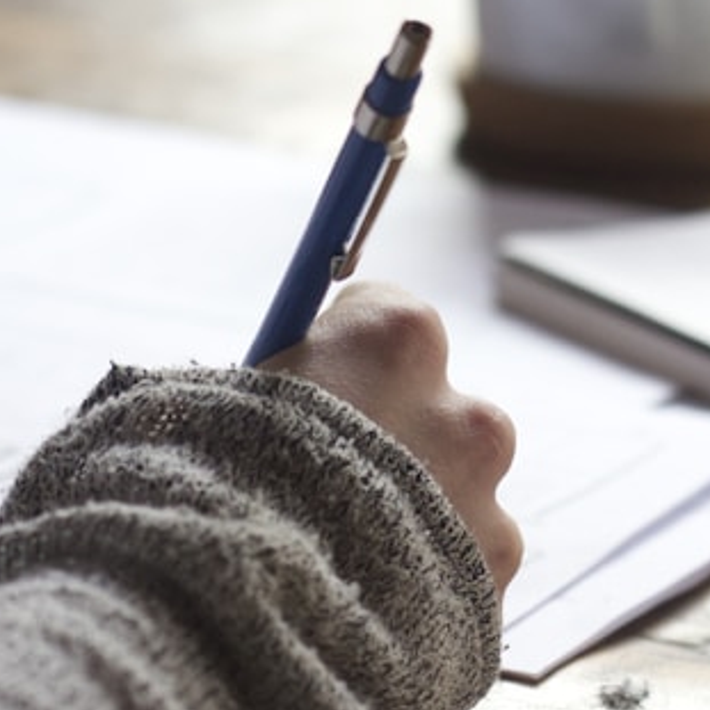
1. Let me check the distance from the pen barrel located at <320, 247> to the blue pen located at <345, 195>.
9 millimetres.
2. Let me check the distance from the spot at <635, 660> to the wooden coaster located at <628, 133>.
250 millimetres.
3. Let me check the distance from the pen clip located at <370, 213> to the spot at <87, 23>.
374 millimetres.
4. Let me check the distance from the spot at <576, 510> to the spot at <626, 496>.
11 millimetres.
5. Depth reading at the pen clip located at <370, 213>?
516 millimetres.
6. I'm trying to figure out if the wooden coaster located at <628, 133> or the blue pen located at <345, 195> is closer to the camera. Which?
The blue pen.
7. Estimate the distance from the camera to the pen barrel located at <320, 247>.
512 millimetres.
